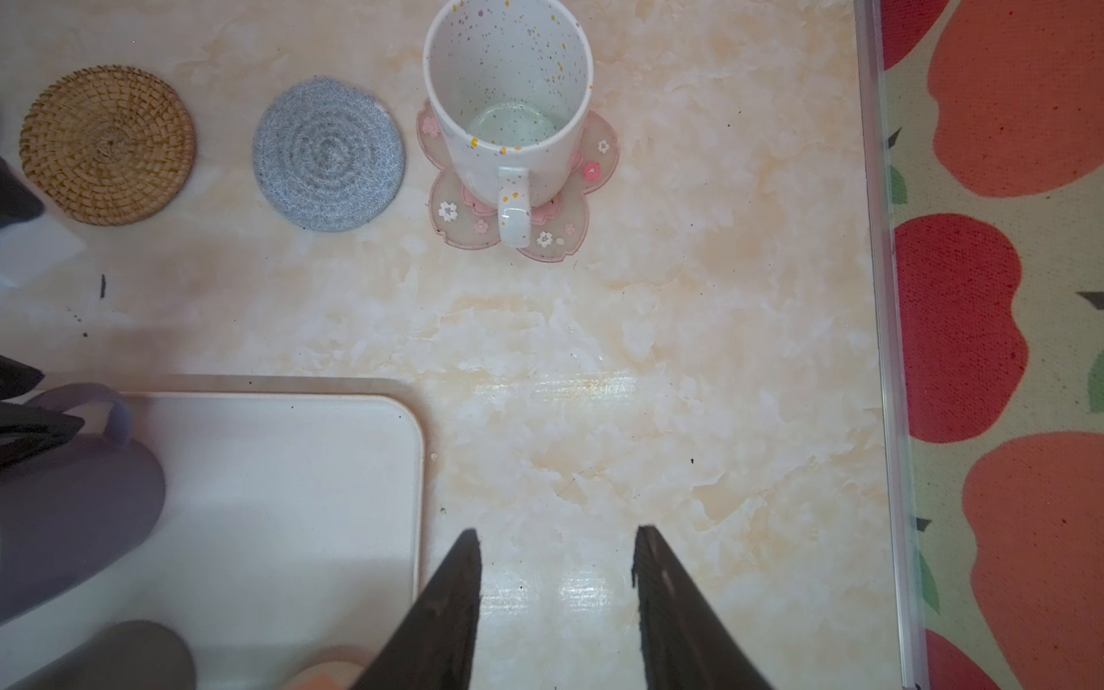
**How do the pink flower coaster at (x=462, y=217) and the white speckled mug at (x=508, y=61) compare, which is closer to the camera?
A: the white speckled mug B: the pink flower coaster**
A

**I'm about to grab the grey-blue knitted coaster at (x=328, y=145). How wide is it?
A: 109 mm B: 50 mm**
A

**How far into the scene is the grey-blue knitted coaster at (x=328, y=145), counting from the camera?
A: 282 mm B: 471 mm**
A

